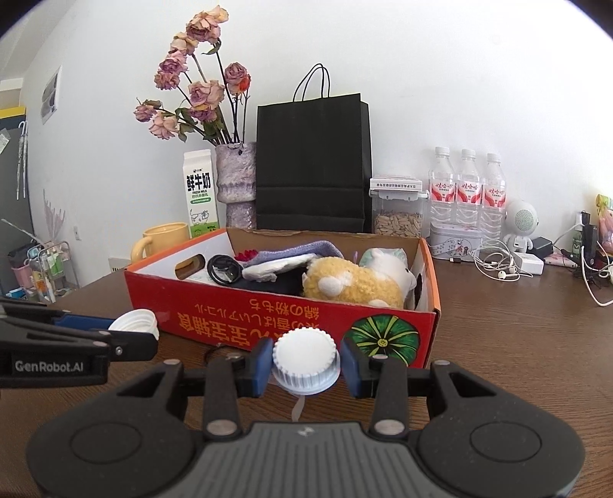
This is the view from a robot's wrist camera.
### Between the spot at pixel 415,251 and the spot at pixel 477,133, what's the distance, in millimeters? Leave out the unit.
390

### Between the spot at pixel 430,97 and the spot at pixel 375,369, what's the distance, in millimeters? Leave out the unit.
666

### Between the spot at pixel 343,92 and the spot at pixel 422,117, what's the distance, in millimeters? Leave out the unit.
197

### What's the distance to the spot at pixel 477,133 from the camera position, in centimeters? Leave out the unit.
50.5

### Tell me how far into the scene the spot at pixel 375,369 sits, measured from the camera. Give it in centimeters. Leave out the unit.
9.5

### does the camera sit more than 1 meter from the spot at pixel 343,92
no

